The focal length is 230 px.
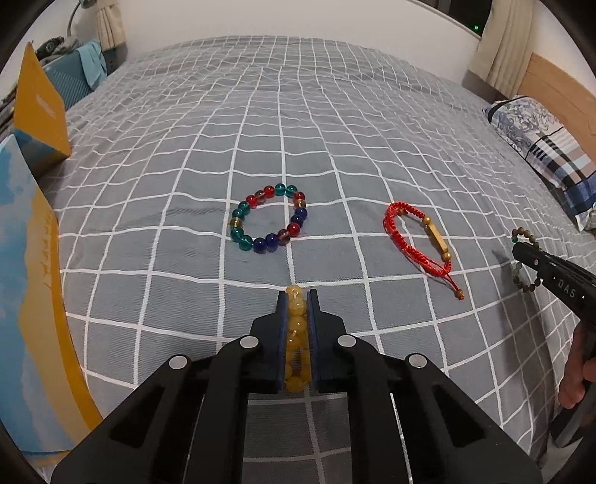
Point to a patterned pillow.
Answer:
[551, 149]

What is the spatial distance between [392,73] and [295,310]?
2.880 feet

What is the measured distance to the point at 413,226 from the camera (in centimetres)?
18.0

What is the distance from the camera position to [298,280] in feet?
0.482

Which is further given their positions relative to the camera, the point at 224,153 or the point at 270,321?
the point at 224,153

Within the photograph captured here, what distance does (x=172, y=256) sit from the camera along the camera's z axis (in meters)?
0.137

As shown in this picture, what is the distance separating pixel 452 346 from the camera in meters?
0.125

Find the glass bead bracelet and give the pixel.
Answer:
(269, 218)

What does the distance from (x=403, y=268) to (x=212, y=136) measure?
9.52 inches

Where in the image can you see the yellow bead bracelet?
[297, 335]

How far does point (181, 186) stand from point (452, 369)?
257 mm

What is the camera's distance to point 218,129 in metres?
0.245

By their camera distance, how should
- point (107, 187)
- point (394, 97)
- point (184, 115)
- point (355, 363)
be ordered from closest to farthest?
point (355, 363), point (107, 187), point (184, 115), point (394, 97)

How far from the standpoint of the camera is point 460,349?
0.124 metres

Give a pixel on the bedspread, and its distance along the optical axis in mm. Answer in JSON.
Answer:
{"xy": [335, 130], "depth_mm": 279}

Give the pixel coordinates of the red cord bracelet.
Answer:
(419, 242)

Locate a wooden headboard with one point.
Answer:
(559,82)

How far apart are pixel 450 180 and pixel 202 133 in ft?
1.051

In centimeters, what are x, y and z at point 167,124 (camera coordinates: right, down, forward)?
(-18.7, -17.6, 26.0)

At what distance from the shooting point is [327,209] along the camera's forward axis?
18.2 cm

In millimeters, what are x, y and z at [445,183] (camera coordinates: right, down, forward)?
(189, -78, 239)

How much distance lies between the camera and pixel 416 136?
32.6 centimetres

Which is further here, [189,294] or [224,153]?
[224,153]
